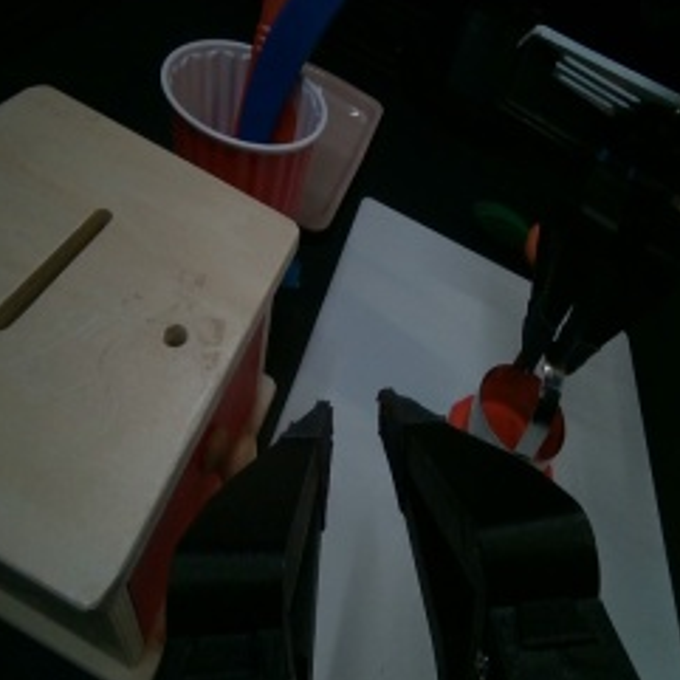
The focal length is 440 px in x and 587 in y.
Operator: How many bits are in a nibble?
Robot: Four bits
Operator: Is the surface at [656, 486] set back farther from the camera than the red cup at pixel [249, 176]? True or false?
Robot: true
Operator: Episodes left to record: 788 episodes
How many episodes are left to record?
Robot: 788 episodes
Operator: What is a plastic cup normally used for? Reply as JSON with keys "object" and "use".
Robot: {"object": "plastic cup", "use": "holding drinks"}
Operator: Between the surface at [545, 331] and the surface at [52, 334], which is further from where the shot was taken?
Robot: the surface at [545, 331]
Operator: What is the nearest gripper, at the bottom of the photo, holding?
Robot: It is holding nothing, as its jaws are open and empty.
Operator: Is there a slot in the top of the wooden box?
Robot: Yes, there is a long narrow slot in its top.
